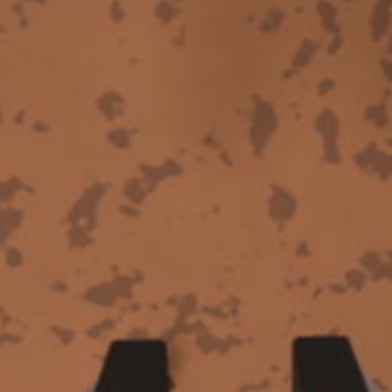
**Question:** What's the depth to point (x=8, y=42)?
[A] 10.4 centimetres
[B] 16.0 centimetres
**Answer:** A

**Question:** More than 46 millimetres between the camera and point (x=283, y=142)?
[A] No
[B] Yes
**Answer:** B

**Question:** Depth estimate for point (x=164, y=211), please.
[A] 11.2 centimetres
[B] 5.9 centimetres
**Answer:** A

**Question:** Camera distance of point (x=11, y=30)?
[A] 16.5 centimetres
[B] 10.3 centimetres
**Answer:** B

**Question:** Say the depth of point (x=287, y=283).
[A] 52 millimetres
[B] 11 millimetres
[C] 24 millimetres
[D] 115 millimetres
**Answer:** D

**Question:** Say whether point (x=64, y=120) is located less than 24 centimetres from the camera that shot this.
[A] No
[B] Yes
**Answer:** B

